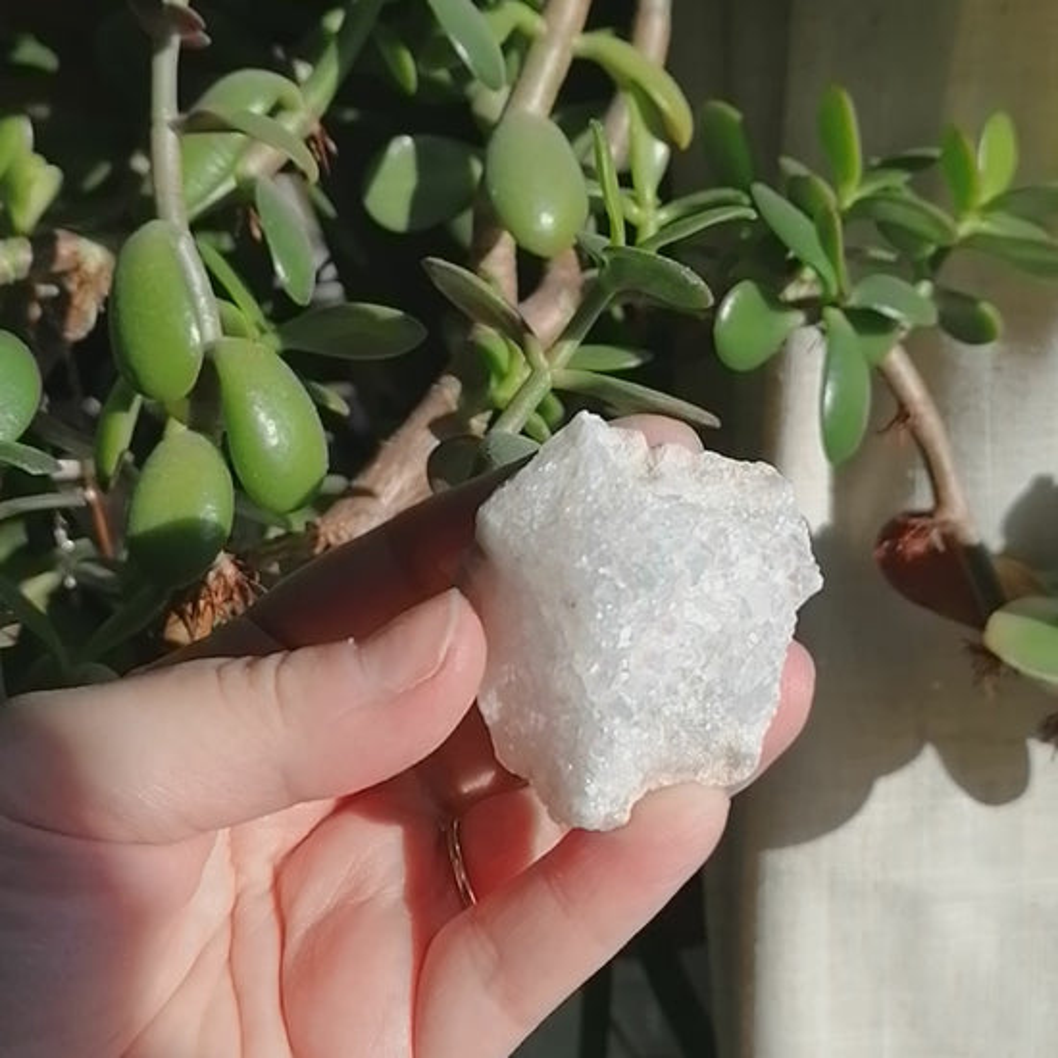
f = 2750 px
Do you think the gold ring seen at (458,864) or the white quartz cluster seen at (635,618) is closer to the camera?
the white quartz cluster

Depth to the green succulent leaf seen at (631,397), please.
38.2cm

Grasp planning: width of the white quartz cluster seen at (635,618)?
4.0cm

